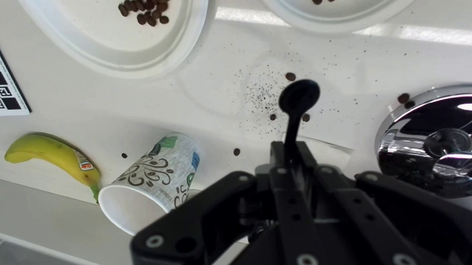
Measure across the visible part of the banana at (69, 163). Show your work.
Real size ~ 14.4 cm
Endpoints: (12, 143), (100, 175)
Size in the image = sqrt((100 - 12)**2 + (175 - 143)**2) = 94 px
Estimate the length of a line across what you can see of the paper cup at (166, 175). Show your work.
Real size ~ 13.0 cm
Endpoints: (109, 220), (198, 150)
Size in the image = sqrt((198 - 109)**2 + (220 - 150)**2) = 113 px
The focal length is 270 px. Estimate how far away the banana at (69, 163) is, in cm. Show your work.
Depth = focal length * real size / size in the image = 270 * 14.4 / 94 = 41.4 cm
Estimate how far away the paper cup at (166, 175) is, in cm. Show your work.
Depth = focal length * real size / size in the image = 270 * 13.0 / 113 = 31.1 cm
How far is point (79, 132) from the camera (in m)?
0.409
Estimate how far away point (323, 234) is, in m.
0.089
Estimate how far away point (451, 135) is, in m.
0.254
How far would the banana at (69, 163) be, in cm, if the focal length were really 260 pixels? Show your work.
Depth = focal length * real size / size in the image = 260 * 14.4 / 94 = 39.8 cm
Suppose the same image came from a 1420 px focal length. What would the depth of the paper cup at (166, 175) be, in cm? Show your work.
Depth = focal length * real size / size in the image = 1420 * 13.0 / 113 = 163.4 cm
